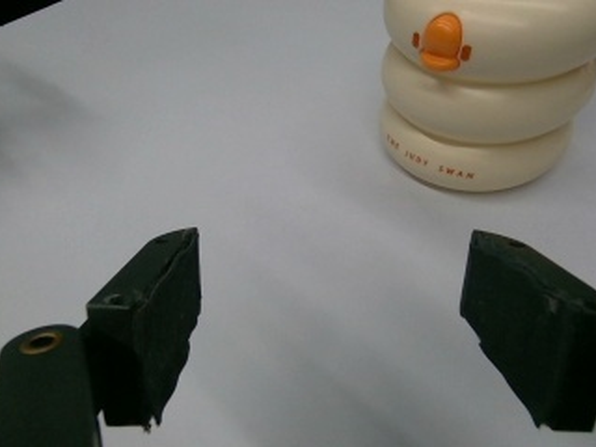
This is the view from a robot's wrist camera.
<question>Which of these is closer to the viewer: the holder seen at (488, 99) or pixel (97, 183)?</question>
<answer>The holder seen at (488, 99) is closer.</answer>
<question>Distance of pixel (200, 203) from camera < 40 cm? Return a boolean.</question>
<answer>True</answer>
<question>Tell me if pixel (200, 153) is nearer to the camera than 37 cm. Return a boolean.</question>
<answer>True</answer>
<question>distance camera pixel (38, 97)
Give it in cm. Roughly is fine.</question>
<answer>35 cm from the camera.</answer>
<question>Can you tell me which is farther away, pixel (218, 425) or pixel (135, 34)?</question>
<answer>It's pixel (135, 34).</answer>
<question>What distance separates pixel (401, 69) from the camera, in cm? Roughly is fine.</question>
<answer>Roughly 20 cm.</answer>
